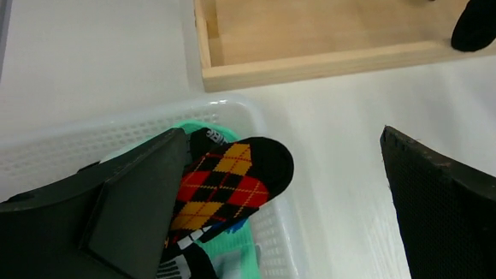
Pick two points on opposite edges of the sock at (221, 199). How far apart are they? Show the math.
Actual size ≈ 7.6 cm
Edges: (198, 160), (236, 223)
Apparent size = √((236 − 198)² + (223 − 160)²) = 74 px
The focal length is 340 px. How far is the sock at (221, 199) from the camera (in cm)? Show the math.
Distance from the camera = focal length × actual size ÷ apparent size = 340 × 7.6 ÷ 74 = 34.9 cm
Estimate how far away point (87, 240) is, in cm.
7.7
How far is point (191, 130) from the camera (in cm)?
39.0
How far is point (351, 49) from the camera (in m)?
0.557
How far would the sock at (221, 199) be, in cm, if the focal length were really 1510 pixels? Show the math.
Distance from the camera = focal length × actual size ÷ apparent size = 1510 × 7.6 ÷ 74 = 155.1 cm
